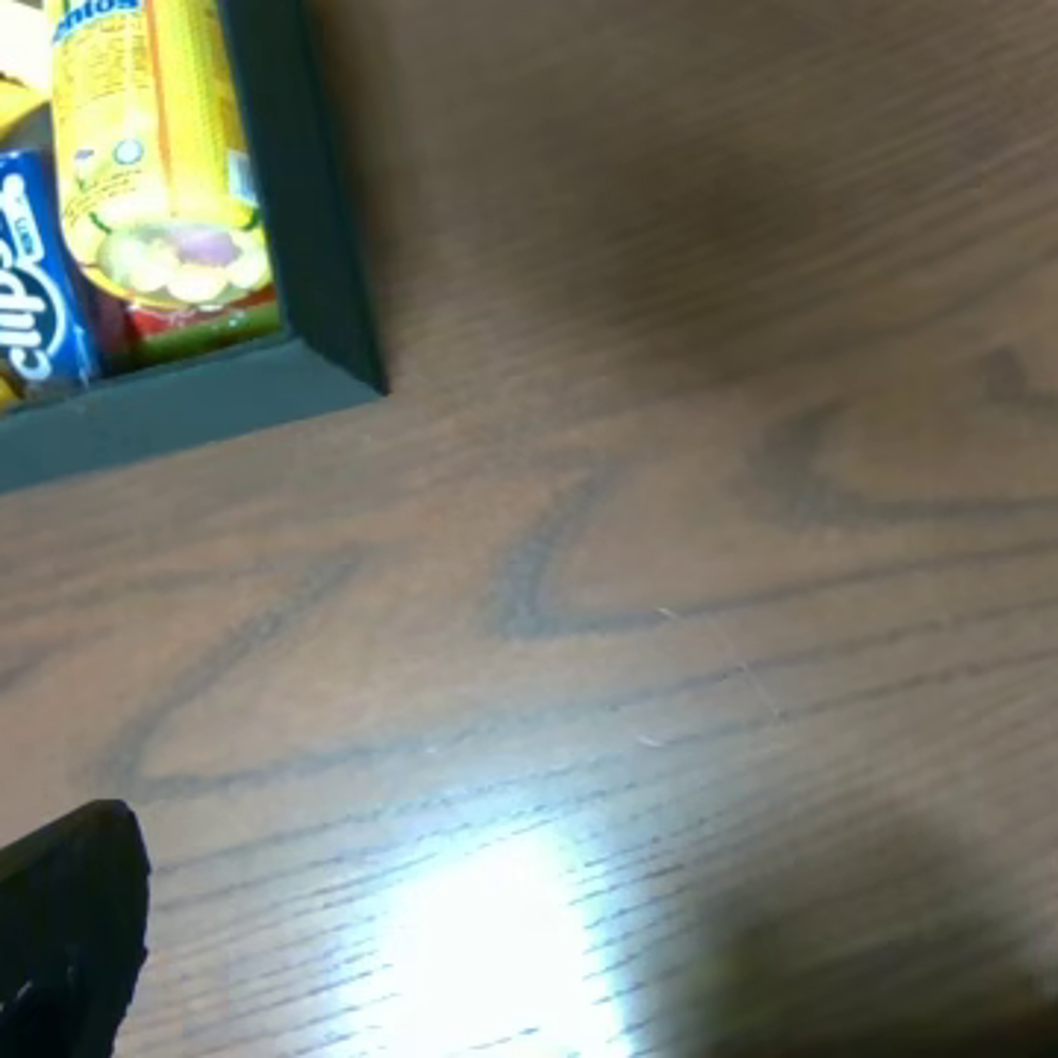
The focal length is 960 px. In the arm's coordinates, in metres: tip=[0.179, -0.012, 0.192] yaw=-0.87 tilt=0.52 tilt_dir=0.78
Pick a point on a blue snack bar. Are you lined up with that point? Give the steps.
Blue snack bar: pixel (39, 318)
Spot straight below the gripper: (631, 692)
Error right in the picture ≈ -0.164 m
Error up in the picture ≈ 0.106 m
Picture right, in the arm's axes = (cos(yaw), sin(yaw)) = (cos(-0.87), sin(-0.87)) = (0.645, -0.764)
Picture up, in the arm's axes = (-sin(yaw), cos(yaw)) = (0.764, 0.645)
Move = error right × picture right + error up × picture up = -0.164 × (0.645, -0.764) + 0.106 × (0.764, 0.645) = (-0.025, 0.194) m
New position = tip + move = (0.179, -0.012) + (-0.025, 0.194) = (0.154, 0.182) m
Distance to move = √((-0.025)² + 0.194²) = 0.196 m
Lined up (within 0.02 m)? 0.196 ≥ 0.02, so no
